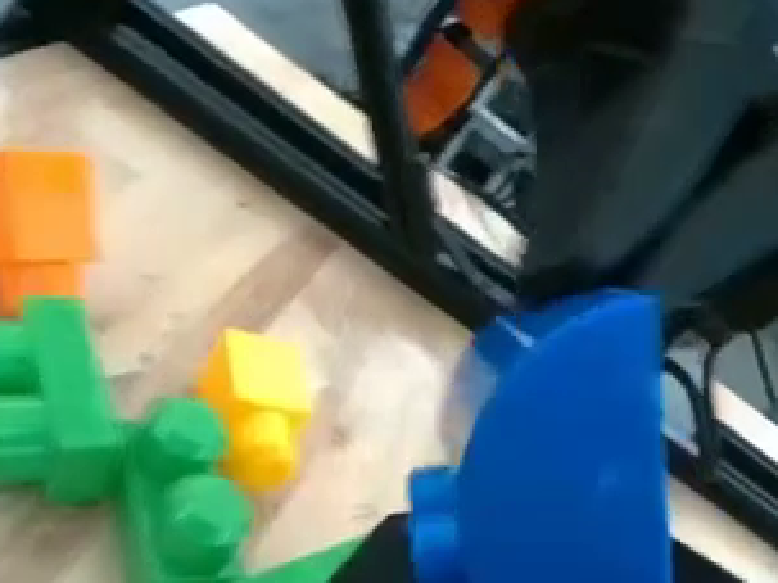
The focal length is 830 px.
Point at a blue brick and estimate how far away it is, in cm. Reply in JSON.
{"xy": [571, 550], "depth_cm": 7.6}
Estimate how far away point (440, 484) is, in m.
0.082
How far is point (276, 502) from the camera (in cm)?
31.2
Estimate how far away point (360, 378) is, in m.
0.397
